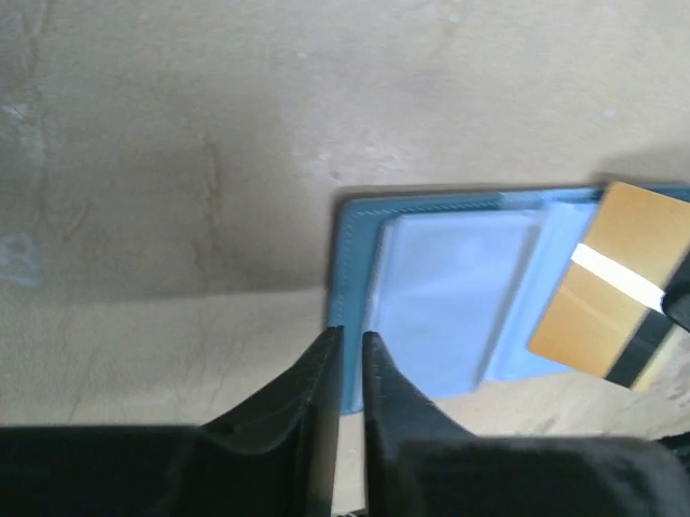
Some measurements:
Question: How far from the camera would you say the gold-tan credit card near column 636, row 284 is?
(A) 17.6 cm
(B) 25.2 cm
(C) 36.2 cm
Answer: A

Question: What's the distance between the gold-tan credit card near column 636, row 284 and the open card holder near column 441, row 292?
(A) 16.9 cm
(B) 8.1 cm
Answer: B

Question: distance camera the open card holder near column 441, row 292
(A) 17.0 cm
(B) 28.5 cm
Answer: A

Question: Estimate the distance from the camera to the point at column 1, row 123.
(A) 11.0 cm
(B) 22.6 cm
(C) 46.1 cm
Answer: A

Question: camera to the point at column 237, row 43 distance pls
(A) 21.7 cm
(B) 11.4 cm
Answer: B

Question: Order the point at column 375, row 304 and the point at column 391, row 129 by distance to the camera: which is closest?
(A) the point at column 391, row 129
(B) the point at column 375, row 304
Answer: A

